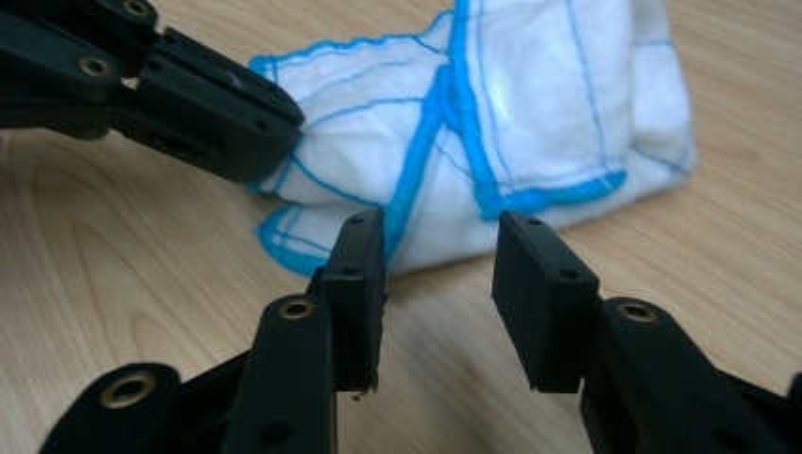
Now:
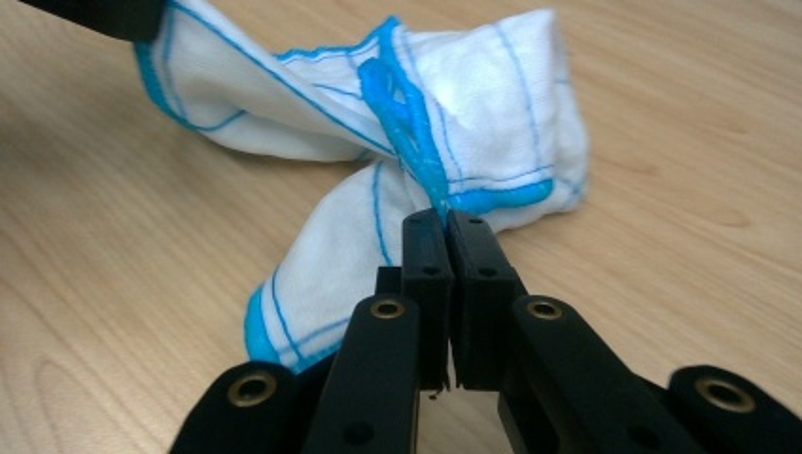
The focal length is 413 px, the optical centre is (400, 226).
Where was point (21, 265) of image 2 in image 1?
[114, 221]
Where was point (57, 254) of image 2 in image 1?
[146, 212]
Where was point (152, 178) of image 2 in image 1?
hidden
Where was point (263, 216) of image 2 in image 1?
hidden
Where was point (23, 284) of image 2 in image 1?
[116, 239]
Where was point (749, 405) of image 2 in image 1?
on the gripper
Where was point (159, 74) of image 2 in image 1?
moved
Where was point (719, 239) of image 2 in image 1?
out of view
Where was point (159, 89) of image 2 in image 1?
moved
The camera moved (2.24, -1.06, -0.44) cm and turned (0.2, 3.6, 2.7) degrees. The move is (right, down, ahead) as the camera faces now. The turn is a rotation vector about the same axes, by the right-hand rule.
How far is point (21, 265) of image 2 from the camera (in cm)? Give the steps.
In image 1: (114, 221)
Lens distortion: small
Corrected for the turn = (114, 221) rotated by (-0.2, -3.6, -2.7) degrees = (74, 237)
Shift in x = 74 - 21 = 53 px
Pixels from centre = 74 - 400 = -326 px
Depth = (focal length · move right - pixels from centre · move ahead) / shift = (413 · 2.24 - (-326) · (-0.44)) / 53 = (925.12 - 143.44) / 53 = 781.68 / 53 = 14.7 cm
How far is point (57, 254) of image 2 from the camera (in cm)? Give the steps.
In image 1: (146, 212)
Lens distortion: small
Corrected for the turn = (146, 212) rotated by (-0.2, -3.6, -2.7) degrees = (108, 226)
Shift in x = 108 - 57 = 51 px
Pixels from centre = 108 - 400 = -292 px
Depth = (focal length · move right - pixels from centre · move ahead) / shift = (413 · 2.24 - (-292) · (-0.44)) / 51 = (925.12 - 128.48) / 51 = 796.64 / 51 = 15.6 cm
